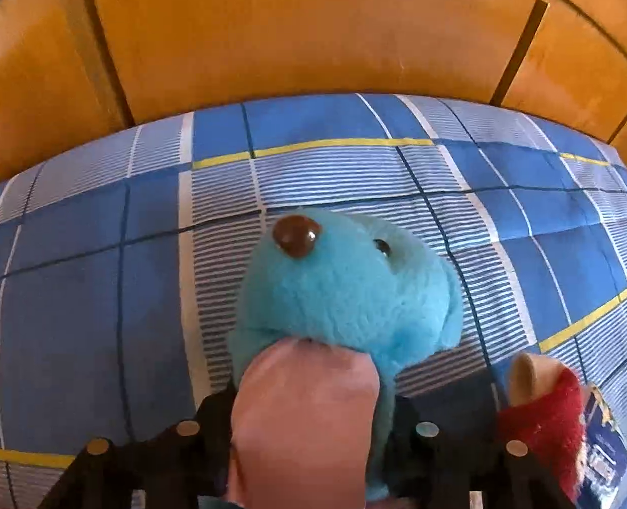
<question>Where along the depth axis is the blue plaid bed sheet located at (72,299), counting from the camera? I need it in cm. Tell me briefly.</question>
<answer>12.5cm, roughly.</answer>
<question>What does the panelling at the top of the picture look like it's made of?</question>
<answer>Varnished wood</answer>
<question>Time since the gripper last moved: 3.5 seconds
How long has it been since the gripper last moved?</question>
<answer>3.5 seconds</answer>
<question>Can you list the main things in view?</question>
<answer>Soft toy, checked sheet, panelling, fuzzy red item, black gripper</answer>
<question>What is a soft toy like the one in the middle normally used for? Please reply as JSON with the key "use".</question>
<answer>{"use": "playing with or cuddling"}</answer>
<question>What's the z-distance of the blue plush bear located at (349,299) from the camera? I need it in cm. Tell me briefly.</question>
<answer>Approximately 7.8cm.</answer>
